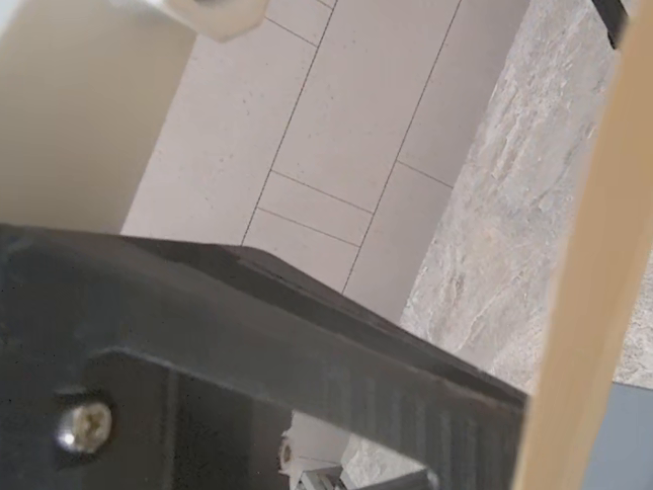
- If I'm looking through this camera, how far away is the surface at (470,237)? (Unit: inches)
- Roughly 26.5 inches.
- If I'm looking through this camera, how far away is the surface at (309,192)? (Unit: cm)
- Close to 75.2 centimeters.
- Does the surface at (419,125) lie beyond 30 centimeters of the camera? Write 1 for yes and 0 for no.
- 1
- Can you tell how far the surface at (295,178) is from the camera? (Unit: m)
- Roughly 0.743 meters.
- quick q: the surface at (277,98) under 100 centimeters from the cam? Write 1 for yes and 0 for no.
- 1
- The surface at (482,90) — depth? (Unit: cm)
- About 77.3 centimeters.
